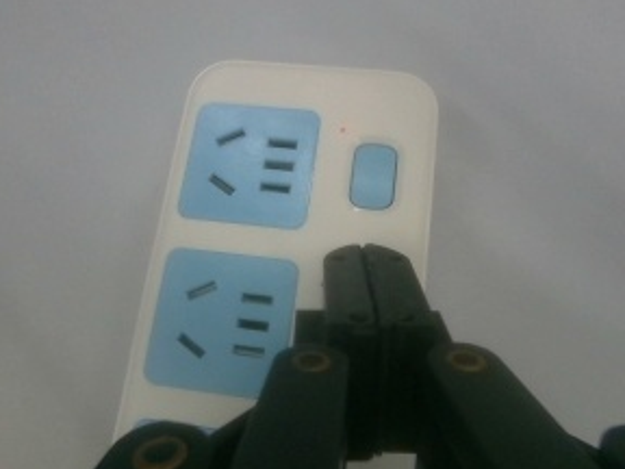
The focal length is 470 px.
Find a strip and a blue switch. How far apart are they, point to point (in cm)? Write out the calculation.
Strip: at (241, 209), depth ~ 12.3 cm
Blue switch: at (372, 176), depth ~ 12.3 cm
Gap in the image plane ~ 3.5 cm
Depth gap = 12.3 - 12.3 = 0.0 cm
Total distance = sqrt(gap in the image plane**2 + depth gap**2) = sqrt(3.5**2 + 0.0**2) = 3.5 cm
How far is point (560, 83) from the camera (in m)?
0.159
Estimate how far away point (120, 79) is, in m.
0.170
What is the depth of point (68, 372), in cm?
14.6
